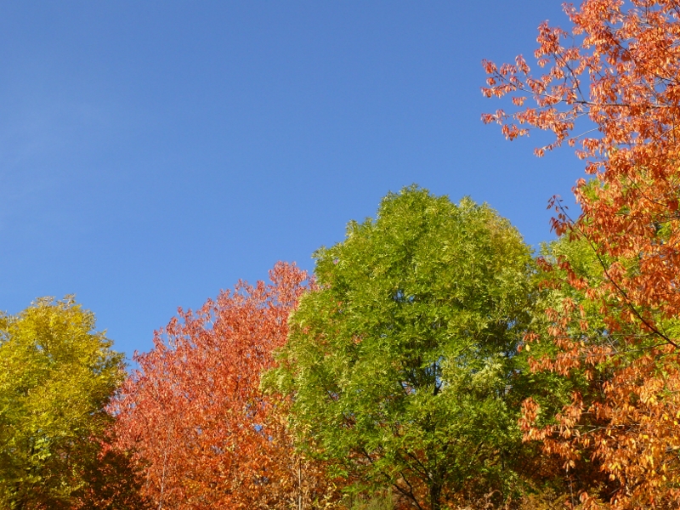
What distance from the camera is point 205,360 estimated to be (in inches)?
1174

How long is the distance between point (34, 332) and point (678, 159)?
999 inches

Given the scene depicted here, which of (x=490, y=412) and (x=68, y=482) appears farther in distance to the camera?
(x=68, y=482)

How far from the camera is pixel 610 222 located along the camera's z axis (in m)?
11.5

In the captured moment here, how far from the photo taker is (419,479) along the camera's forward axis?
21.3 meters

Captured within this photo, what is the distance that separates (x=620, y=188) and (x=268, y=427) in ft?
49.8

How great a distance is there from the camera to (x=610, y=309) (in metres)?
18.7

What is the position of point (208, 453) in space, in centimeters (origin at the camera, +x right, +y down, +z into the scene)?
(-584, 883, 2502)

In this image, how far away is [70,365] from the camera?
2456cm

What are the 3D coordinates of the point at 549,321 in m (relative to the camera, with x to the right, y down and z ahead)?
(7.50, 2.39, 20.11)

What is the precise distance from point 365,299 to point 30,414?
14.1 meters

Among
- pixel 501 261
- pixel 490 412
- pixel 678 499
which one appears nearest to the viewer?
pixel 678 499

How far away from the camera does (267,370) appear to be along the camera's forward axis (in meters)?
24.6

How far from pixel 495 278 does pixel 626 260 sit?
5.07 m

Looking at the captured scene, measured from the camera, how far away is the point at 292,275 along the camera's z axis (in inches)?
1300

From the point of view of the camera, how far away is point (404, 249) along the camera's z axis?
21031 millimetres

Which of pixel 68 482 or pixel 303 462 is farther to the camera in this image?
pixel 68 482

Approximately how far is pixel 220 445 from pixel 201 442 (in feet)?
2.98

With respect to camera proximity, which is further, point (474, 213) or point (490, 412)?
point (474, 213)

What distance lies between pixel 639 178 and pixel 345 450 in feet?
40.0

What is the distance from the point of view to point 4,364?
22.8 metres

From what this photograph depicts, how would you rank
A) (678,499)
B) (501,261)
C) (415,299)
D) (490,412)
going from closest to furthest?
(678,499) → (490,412) → (415,299) → (501,261)

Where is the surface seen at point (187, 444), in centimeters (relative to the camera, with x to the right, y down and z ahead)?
(-721, 898, 2656)
